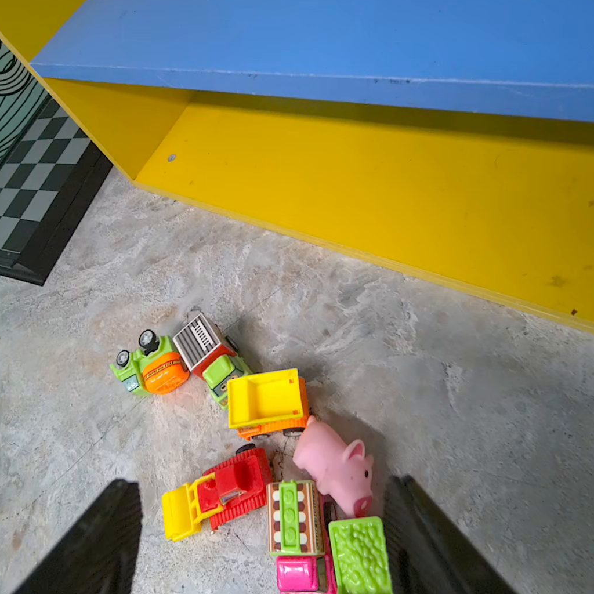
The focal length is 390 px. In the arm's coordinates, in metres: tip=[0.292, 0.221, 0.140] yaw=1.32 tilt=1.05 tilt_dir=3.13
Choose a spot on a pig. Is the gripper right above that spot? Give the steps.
Pig: at (338, 466)
Going straight down, the gripper lands at: (345, 513)
Offset right in the image ≈ -0.001 m
Offset up in the image ≈ 0.018 m
Image right, in the arm's axes = (cos(yaw), sin(yaw)) = (cos(1.32), sin(1.32)) = (0.248, 0.969)
Image up, in the arm's axes = (-sin(yaw), cos(yaw)) = (-0.969, 0.248)
Move = offset right * image right + offset up * image up = -0.001 * (0.248, 0.969) + 0.018 * (-0.969, 0.248) = (-0.018, 0.003) m
New position = tip + move = (0.292, 0.221) + (-0.018, 0.003) = (0.274, 0.224) m
Distance to move = sqrt((-0.018)^2 + 0.003^2) = 0.018 m
Lined up (within 0.02 m)? 0.018 < 0.02, so yes
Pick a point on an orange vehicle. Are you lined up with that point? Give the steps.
Orange vehicle: at (268, 405)
Going straight down, the gripper lands at: (345, 513)
Offset right in the image ≈ -0.038 m
Offset up in the image ≈ 0.050 m
Image right, in the arm's axes = (cos(yaw), sin(yaw)) = (cos(1.32), sin(1.32)) = (0.248, 0.969)
Image up, in the arm's axes = (-sin(yaw), cos(yaw)) = (-0.969, 0.248)
Move = offset right * image right + offset up * image up = -0.038 * (0.248, 0.969) + 0.050 * (-0.969, 0.248) = (-0.058, -0.024) m
New position = tip + move = (0.292, 0.221) + (-0.058, -0.024) = (0.234, 0.197) m
Distance to move = sqrt((-0.058)^2 + (-0.024)^2) = 0.063 m
Lined up (within 0.02 m)? 0.063 >= 0.02, so no
